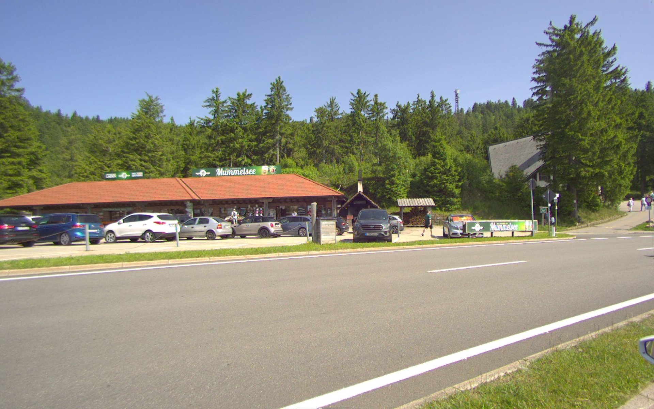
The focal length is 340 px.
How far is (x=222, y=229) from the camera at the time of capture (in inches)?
807

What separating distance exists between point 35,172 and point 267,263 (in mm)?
55521

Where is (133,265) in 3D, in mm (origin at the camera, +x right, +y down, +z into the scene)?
(-4602, 1322, 7858)

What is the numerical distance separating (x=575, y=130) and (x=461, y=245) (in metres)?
27.8

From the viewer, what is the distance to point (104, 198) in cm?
3531

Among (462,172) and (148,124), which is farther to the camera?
(148,124)

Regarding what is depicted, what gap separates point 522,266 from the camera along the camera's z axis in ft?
28.0

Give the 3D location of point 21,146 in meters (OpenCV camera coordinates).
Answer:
(-39.59, -7.42, 43.11)

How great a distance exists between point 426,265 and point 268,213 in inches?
1075

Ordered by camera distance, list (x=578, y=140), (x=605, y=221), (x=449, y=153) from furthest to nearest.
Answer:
1. (x=449, y=153)
2. (x=605, y=221)
3. (x=578, y=140)

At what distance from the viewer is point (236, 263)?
26.9 ft

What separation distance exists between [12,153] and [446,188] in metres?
53.7

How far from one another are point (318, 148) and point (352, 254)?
221ft

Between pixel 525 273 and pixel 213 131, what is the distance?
6440 cm

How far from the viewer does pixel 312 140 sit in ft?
255

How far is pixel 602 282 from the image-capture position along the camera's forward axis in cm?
690

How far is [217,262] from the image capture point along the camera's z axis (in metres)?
8.50

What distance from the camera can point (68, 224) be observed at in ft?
56.2

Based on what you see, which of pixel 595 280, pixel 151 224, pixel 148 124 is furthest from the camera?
pixel 148 124

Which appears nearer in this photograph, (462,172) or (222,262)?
(222,262)

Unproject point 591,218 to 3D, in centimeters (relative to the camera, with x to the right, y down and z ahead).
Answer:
(2699, 112, 3457)

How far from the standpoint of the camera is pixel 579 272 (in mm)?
7852

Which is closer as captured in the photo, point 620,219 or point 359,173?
point 620,219
